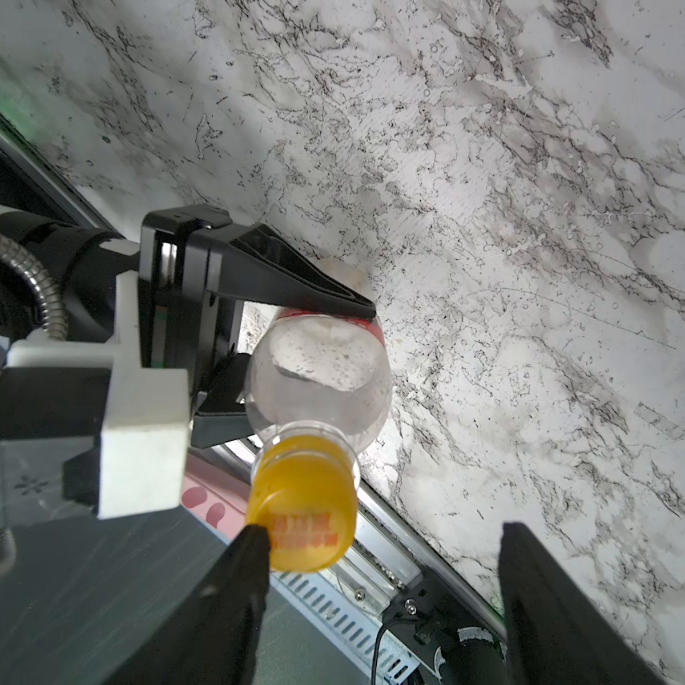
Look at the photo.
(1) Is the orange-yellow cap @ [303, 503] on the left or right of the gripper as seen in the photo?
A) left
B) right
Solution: A
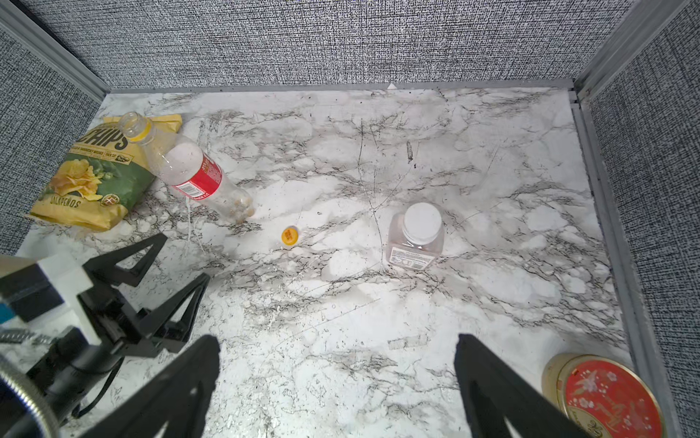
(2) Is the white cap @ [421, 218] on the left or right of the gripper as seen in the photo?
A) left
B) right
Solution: B
